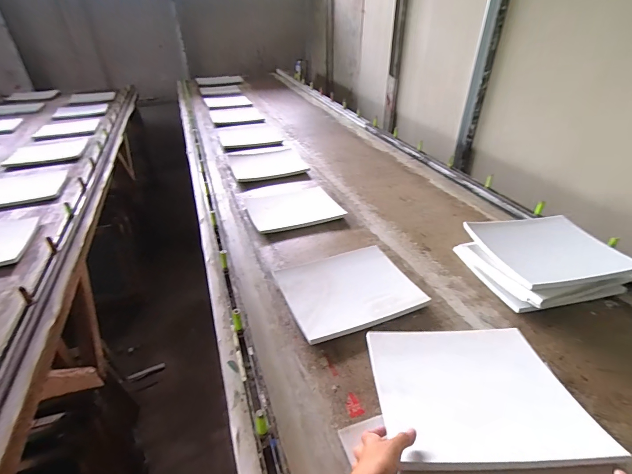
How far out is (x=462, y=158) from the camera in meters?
1.62

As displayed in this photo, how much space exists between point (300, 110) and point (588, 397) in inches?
76.01

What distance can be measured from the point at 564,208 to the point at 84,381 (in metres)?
1.64

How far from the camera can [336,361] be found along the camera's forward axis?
0.58m

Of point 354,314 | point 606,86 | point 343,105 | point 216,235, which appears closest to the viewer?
point 354,314

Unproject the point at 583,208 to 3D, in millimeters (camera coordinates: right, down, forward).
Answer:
(968, -104, 1202)

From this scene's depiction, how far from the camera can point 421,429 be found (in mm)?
437

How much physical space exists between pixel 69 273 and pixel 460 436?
92.2 cm

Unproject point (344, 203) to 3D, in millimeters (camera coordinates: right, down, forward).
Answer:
(91, -106, 1065)

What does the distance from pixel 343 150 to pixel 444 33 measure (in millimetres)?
825

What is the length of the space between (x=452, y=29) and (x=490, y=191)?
3.372ft

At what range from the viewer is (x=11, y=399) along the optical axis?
0.53m

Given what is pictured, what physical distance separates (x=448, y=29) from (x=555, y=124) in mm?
740

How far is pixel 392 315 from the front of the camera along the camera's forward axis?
0.65 metres

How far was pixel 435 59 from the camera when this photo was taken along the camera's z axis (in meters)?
1.75

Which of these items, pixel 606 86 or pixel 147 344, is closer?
pixel 606 86

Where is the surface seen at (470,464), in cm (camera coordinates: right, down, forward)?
(18.3, 26.9, 39.3)

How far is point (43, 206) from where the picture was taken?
3.708 feet

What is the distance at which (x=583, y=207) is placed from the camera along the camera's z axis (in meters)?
1.20

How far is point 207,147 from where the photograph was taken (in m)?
1.51

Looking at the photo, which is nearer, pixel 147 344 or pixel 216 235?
pixel 216 235

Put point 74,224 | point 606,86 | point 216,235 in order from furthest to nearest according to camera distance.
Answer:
point 606,86 → point 74,224 → point 216,235

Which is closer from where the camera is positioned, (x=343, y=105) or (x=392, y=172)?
(x=392, y=172)
